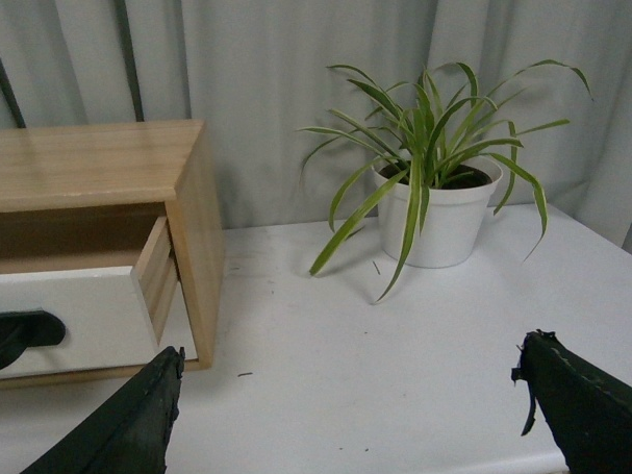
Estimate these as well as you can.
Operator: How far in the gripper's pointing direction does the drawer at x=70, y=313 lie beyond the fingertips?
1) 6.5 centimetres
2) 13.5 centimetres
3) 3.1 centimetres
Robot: 2
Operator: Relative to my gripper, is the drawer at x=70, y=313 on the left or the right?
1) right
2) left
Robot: 2
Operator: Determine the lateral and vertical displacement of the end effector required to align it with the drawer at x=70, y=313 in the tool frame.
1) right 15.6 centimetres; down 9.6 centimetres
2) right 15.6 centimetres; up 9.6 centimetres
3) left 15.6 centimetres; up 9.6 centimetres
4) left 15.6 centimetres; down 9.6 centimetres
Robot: 4
